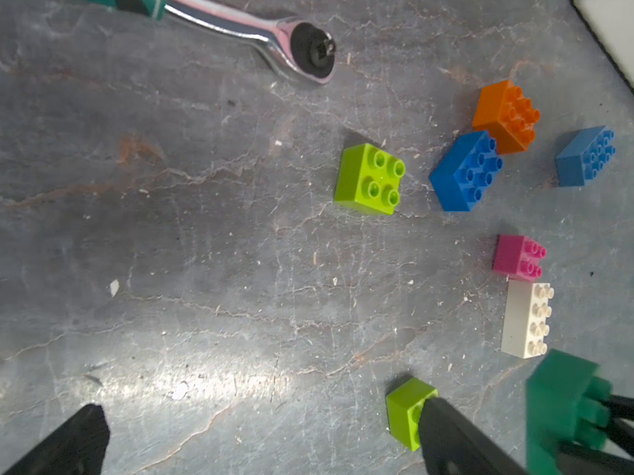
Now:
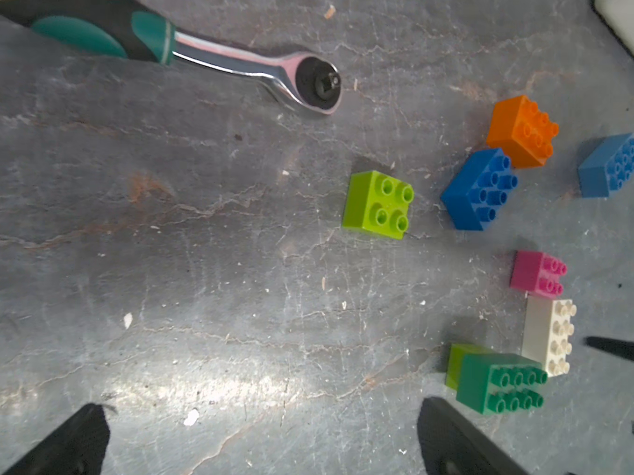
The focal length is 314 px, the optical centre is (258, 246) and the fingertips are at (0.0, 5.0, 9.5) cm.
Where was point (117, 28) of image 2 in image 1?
out of view
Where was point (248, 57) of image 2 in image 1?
[243, 18]
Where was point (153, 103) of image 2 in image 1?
[143, 61]
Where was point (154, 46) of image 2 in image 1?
out of view
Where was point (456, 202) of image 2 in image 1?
[444, 183]
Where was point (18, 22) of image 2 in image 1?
out of view
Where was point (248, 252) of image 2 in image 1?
[240, 222]
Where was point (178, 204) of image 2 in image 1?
[168, 168]
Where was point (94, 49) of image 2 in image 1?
out of view
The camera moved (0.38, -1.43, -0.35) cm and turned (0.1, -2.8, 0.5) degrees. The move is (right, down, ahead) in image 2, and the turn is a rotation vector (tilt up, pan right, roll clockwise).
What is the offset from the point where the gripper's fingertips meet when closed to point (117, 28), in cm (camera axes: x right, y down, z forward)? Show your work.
In image 1: out of view, so can't triangulate
Depth by eye ≈ 12.1 cm
Right of the camera ≈ -5.5 cm
Down from the camera ≈ -7.9 cm
Offset = (right, down, depth) - fingertips = (-5.5, -7.9, 12.1) - (0.0, 5.0, 9.5) = (-5.5, -12.9, 2.6) cm
Between the fingers? no
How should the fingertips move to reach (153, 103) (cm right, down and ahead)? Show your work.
In image 1: (143, 61)
Lens distortion: small
Corrected for the turn = (143, 61) rotated by (-0.1, 2.8, -0.5) degrees = (159, 66)
Shift in y = 66 - 103 = -37 px
Pixels from centre = 66 - 246 = -180 px
Depth = (focal length × move down - pixels from centre × move ahead) / shift = (314 × (-1.43) - (-180) × (-0.35)) / (-37) = (-449.02 - 63) / (-37) = -512.02 / (-37) = 13.8 cm
Right of the camera ≈ -4.6 cm
Down from the camera ≈ -5.9 cm
Offset = (right, down, depth) - fingertips = (-4.6, -5.9, 13.8) - (0.0, 5.0, 9.5) = (-4.6, -10.9, 4.3) cm
Between the fingers? no
